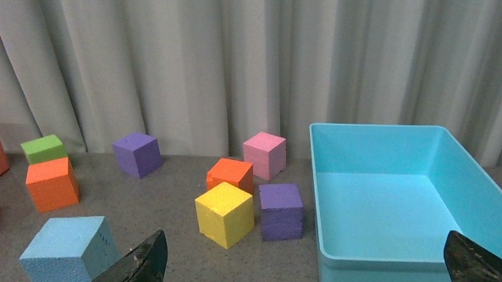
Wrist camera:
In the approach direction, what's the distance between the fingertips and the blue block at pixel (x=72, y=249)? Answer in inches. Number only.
6.2
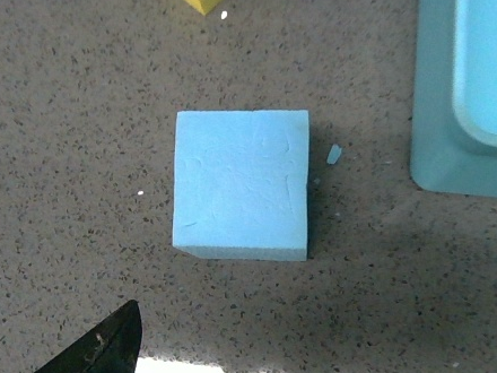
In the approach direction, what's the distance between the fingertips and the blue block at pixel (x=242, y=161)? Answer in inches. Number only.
3.9
